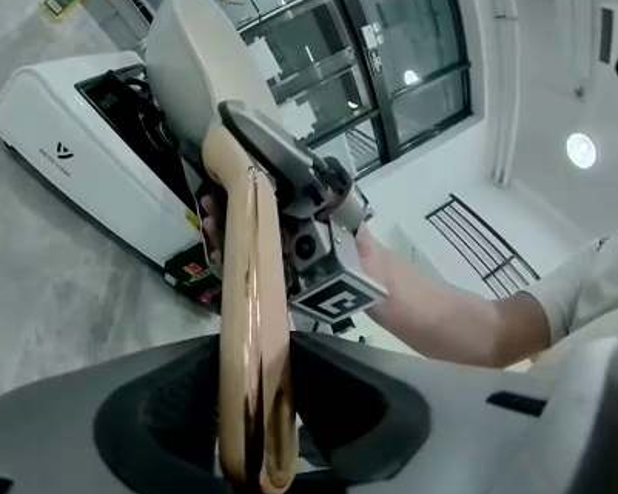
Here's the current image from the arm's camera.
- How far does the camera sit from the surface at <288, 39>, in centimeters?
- Estimated at 191.6 cm.
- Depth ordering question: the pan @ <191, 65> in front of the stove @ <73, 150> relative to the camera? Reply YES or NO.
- NO.
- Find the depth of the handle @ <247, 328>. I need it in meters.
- Looks like 0.083 m.
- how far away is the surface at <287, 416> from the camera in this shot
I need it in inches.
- 3.1 in, roughly.
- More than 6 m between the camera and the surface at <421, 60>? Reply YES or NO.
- NO.
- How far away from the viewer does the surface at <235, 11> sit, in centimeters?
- 148.3 cm.
